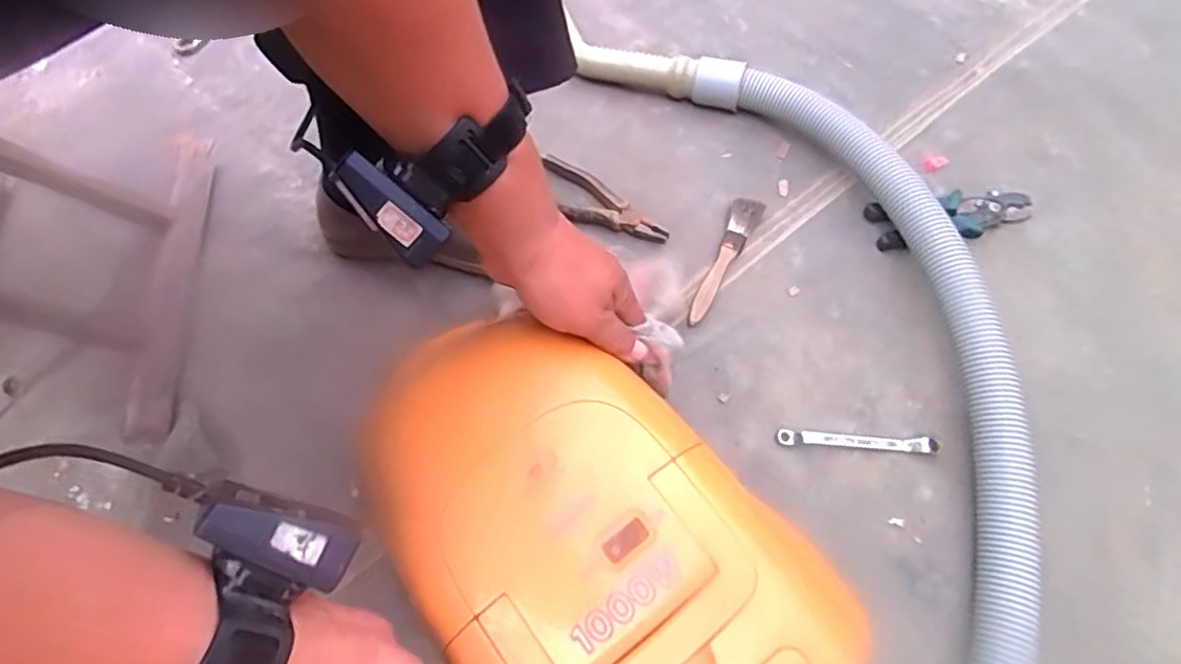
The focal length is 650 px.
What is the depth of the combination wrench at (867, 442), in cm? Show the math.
Edge pixels: (774, 438), (939, 446)
Actual size parallel to the image plane ≈ 14.4 cm
Size in the image = √((939 - 774)² + (446 - 438)²) = 165 px
Depth = focal length · actual size / size in the image = 650 · 14.4 / 165 = 56.7 cm
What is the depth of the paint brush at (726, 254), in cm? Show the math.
Edge pixels: (745, 198), (693, 326)
Actual size parallel to the image plane ≈ 13.7 cm
Size in the image = √((745 - 693)² + (326 - 198)²) = 138 px
Depth = focal length · actual size / size in the image = 650 · 13.7 / 138 = 64.5 cm
